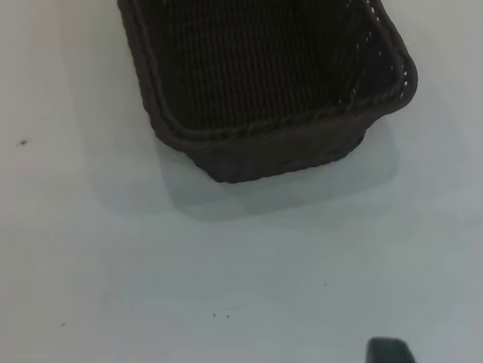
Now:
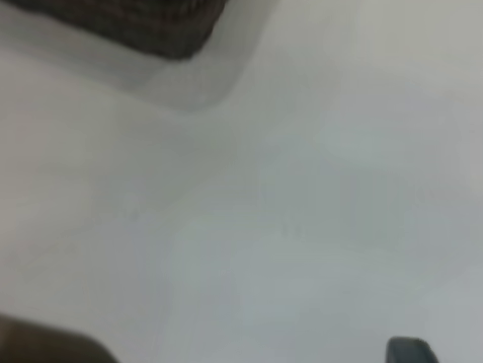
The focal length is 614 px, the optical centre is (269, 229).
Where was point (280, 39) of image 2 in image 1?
hidden
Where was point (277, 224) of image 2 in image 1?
[206, 311]
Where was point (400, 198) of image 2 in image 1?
[319, 273]
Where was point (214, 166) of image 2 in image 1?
[139, 263]
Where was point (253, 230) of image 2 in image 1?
[183, 320]
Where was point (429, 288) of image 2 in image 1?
[357, 355]
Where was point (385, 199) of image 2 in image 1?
[305, 276]
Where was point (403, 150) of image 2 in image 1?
[316, 229]
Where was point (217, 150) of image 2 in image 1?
[141, 248]
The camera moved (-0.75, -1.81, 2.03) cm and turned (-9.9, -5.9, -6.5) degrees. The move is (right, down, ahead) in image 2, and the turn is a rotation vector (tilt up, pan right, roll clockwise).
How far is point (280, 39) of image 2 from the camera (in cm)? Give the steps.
Same point in image 1: hidden, so can't triangulate
Estimated depth ≈ 49.8 cm
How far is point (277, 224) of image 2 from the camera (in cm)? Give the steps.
Same point in image 1: (206, 311)
Lens distortion: small
Corrected for the turn = (206, 311) rotated by (9.9, 5.9, 6.5) degrees = (267, 200)
Disparity in y = 200 - 224 = -24 px
Pixels from centre = 200 - 229 = -29 px
Depth = (focal length · move down - pixels from centre · move ahead) / disparity = (614 · (-1.81) - (-29) · 2.03) / (-24) = (-1111.34 - (-58.87)) / (-24) = -1052.47 / (-24) = 43.9 cm
